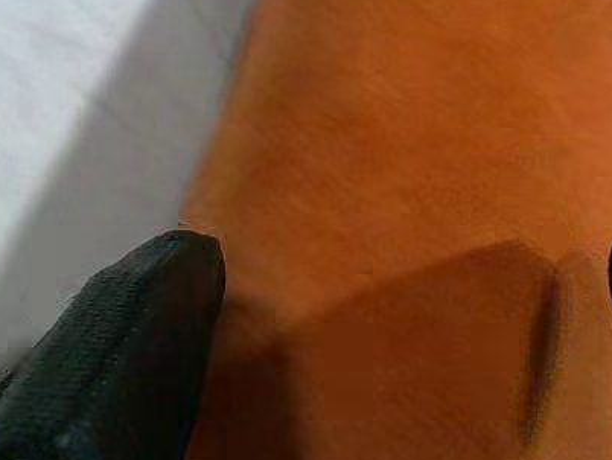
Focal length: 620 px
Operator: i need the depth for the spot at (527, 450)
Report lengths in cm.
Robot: The depth is 9.6 centimetres.
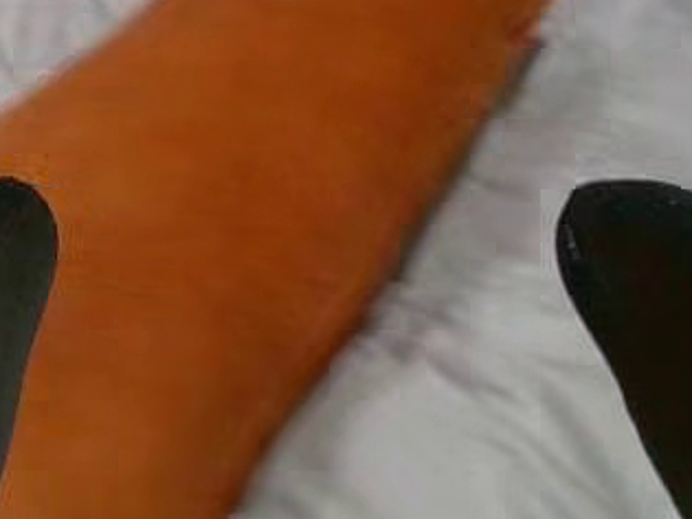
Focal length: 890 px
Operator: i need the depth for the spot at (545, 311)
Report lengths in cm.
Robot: The depth is 42.5 centimetres.
